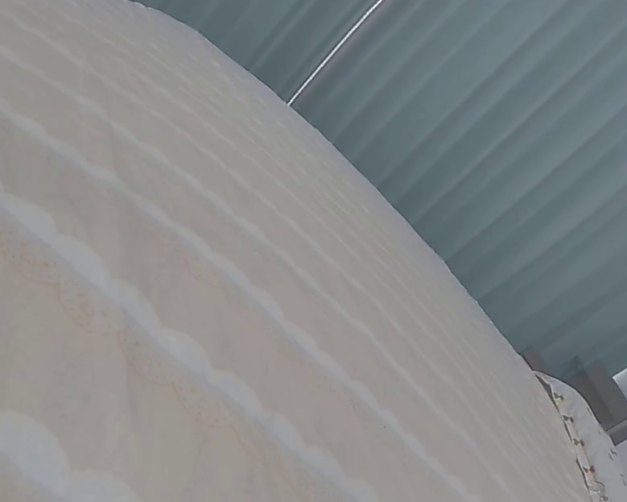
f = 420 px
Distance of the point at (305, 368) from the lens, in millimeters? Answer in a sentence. Measured from the camera, the point at (305, 368) is 232 mm away.
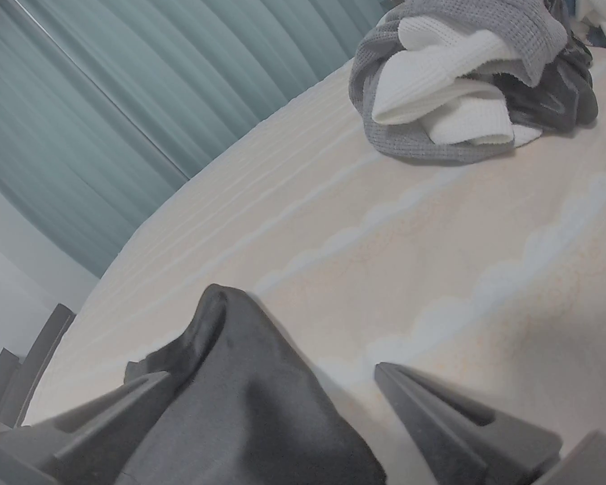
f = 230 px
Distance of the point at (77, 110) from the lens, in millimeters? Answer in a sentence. Measured from the camera, the point at (77, 110) is 916 mm away.
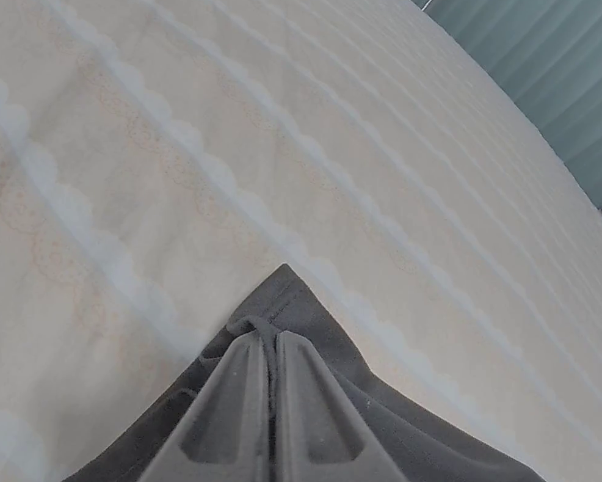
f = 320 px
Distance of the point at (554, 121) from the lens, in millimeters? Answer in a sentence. Measured from the camera, the point at (554, 121) is 1138 mm away.
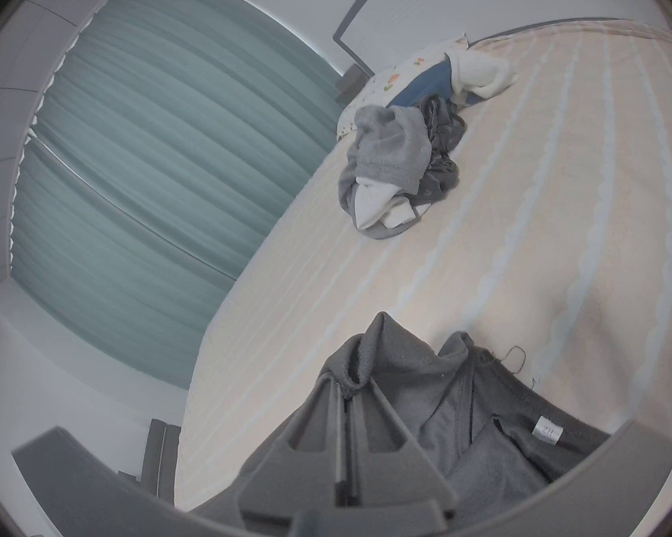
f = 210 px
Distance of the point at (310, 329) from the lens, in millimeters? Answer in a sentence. Measured from the camera, the point at (310, 329) is 359 mm away.
